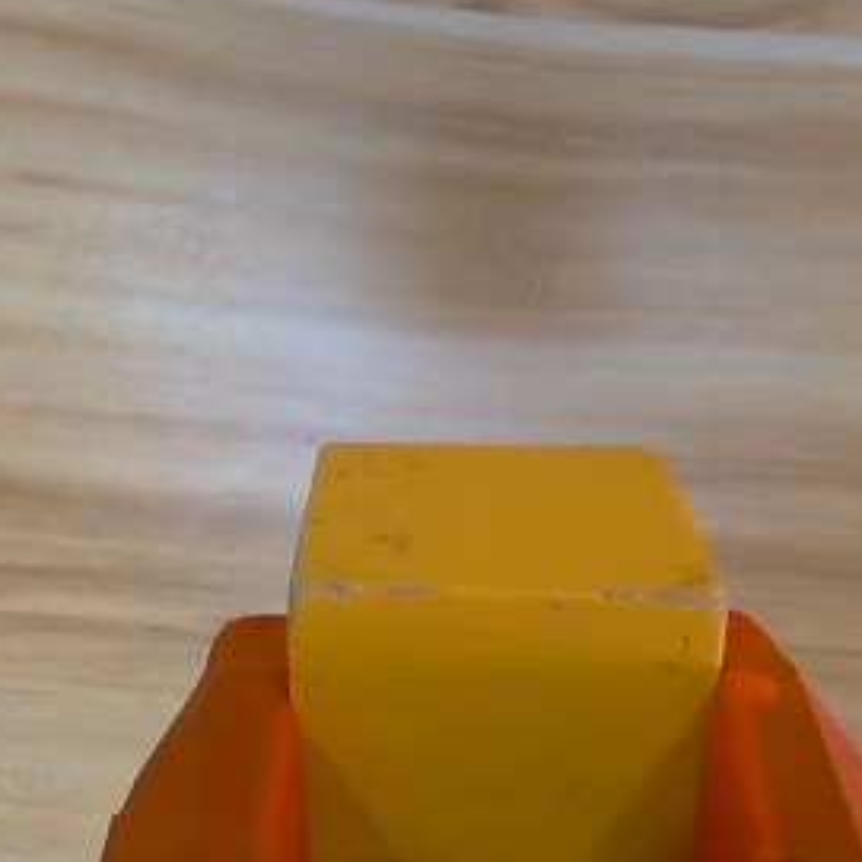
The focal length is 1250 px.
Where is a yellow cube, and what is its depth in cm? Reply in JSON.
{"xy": [507, 609], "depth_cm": 12.0}
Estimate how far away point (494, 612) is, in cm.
12.0
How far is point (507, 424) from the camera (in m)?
0.243
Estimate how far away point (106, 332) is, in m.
0.236
